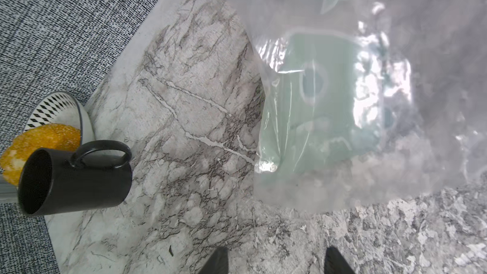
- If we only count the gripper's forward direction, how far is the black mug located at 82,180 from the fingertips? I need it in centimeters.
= 15.7
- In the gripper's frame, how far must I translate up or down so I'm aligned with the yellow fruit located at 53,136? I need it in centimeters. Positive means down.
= 4.7
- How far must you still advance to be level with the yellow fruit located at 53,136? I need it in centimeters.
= 22.3
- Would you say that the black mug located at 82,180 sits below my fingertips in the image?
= no
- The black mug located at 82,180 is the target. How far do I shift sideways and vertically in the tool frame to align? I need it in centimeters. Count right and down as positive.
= (-25.5, 7.7)
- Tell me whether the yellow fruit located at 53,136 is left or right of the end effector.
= left
